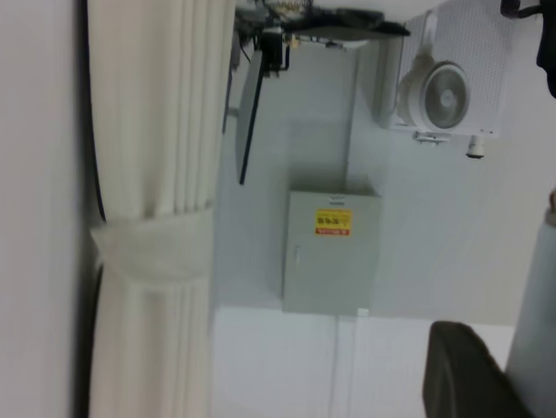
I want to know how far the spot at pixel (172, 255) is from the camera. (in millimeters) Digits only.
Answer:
717
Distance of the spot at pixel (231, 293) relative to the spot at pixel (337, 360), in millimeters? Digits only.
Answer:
689
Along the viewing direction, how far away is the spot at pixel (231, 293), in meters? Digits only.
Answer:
2.988
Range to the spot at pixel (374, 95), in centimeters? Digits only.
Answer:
284.5
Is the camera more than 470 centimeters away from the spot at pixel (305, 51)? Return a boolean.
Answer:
false
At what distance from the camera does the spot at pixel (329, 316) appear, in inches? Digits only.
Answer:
118.5
